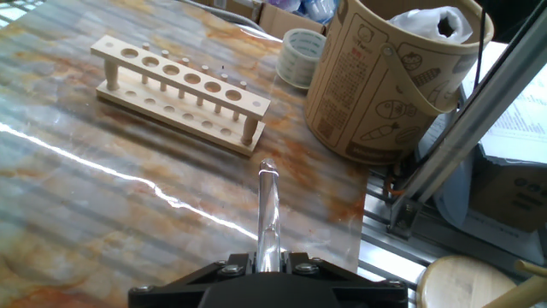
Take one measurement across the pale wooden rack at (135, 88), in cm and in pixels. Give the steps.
Actual size ~ 23.4 cm
Edge pixels: (104, 62), (264, 126)
Size in pixels = sqrt((264 - 104)**2 + (126 - 62)**2) = 172 px
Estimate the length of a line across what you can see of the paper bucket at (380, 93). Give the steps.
Actual size ~ 19.0 cm
Edge pixels: (324, 51), (457, 94)
Size in pixels = sqrt((457 - 324)**2 + (94 - 51)**2) = 140 px
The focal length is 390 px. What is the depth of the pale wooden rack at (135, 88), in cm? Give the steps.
Depth = focal length * actual size / size in pixels = 390 * 23.4 / 172 = 53.1 cm
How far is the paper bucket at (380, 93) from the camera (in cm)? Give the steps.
Depth = focal length * actual size / size in pixels = 390 * 19.0 / 140 = 52.9 cm
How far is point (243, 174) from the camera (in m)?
0.523
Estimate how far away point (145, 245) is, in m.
0.424
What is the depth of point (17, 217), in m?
0.408
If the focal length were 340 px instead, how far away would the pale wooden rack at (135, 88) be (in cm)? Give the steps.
Depth = focal length * actual size / size in pixels = 340 * 23.4 / 172 = 46.3 cm
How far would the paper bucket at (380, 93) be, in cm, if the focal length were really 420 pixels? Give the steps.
Depth = focal length * actual size / size in pixels = 420 * 19.0 / 140 = 57.0 cm
